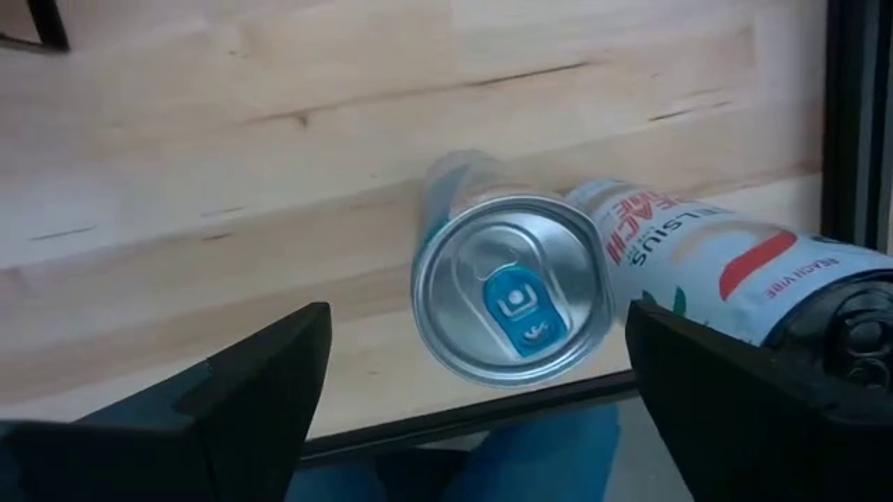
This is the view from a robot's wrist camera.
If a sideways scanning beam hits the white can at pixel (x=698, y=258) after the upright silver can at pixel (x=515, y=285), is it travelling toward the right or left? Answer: Right.
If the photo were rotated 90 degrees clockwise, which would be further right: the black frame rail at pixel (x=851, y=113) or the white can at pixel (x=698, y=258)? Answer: The black frame rail.
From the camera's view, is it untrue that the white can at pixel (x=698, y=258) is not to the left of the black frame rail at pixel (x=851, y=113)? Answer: Yes.
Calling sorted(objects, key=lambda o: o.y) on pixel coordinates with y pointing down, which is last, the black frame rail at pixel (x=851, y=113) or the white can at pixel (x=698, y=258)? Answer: The white can.
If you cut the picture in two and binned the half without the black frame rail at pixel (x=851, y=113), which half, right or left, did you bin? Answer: Left.
